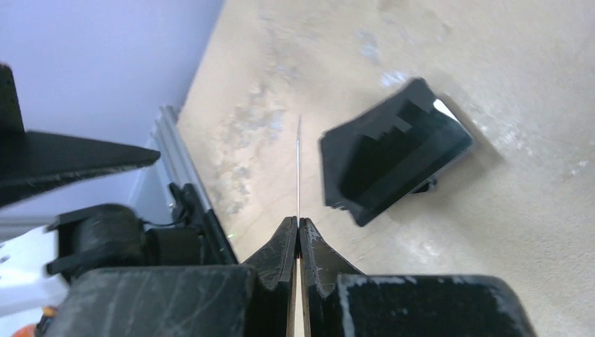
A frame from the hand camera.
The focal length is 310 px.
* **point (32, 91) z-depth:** 44 cm
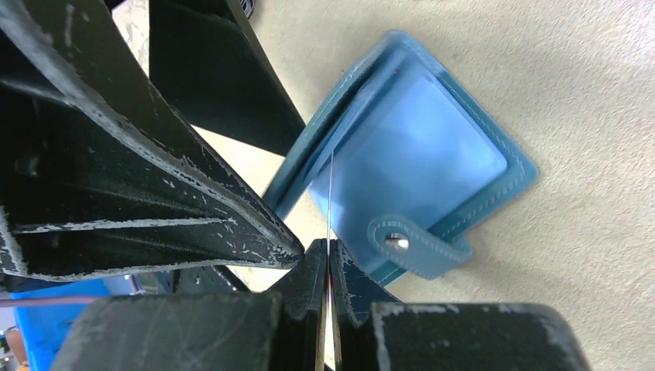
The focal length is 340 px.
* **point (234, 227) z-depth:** 11 cm
